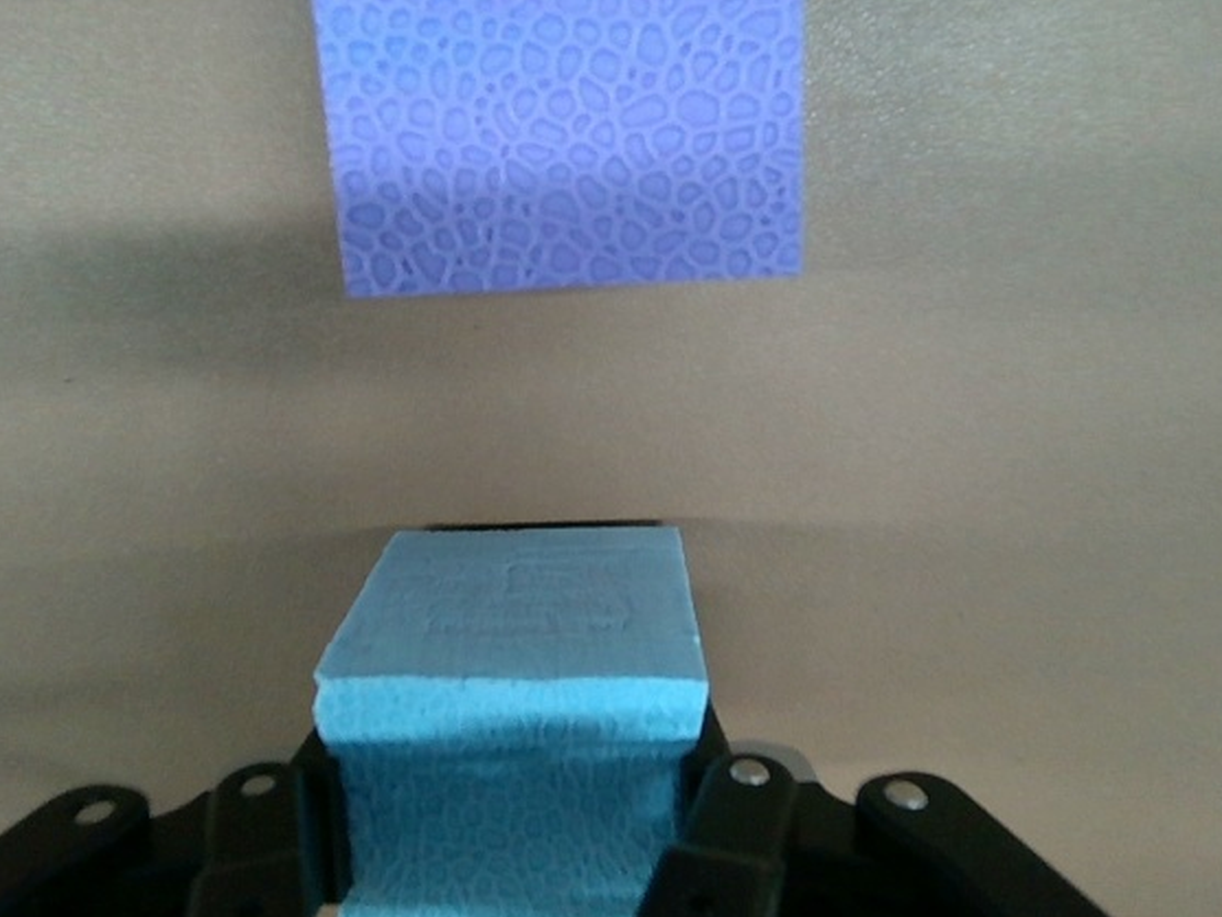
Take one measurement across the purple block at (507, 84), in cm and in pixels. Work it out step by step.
Real span: about 5.5 cm
Endpoints: (321, 84), (801, 84)
Span in the image = 801 - 321 = 480 px
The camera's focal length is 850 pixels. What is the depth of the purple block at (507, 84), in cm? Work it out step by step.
Distance = focal length * real span / span in the image = 850 * 5.5 / 480 = 9.7 cm
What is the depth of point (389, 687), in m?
0.126
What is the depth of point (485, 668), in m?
0.129
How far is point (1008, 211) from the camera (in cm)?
16.2
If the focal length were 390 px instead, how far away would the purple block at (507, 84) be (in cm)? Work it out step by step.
Distance = focal length * real span / span in the image = 390 * 5.5 / 480 = 4.5 cm
